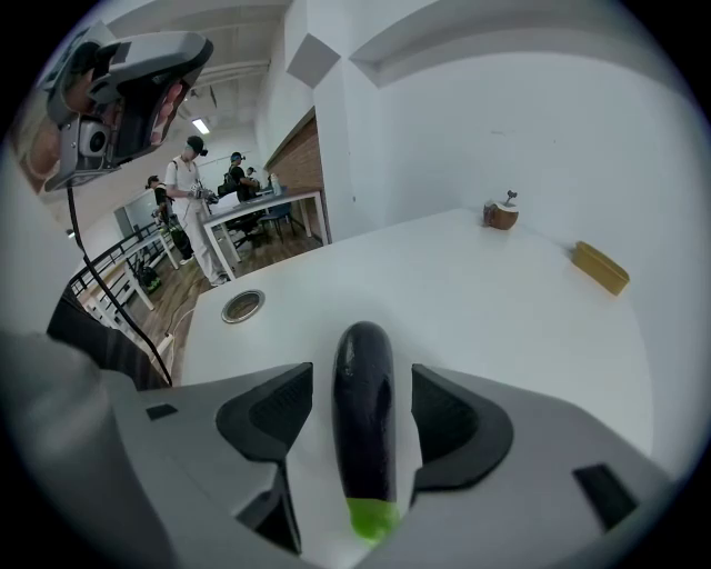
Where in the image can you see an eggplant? (366, 422)
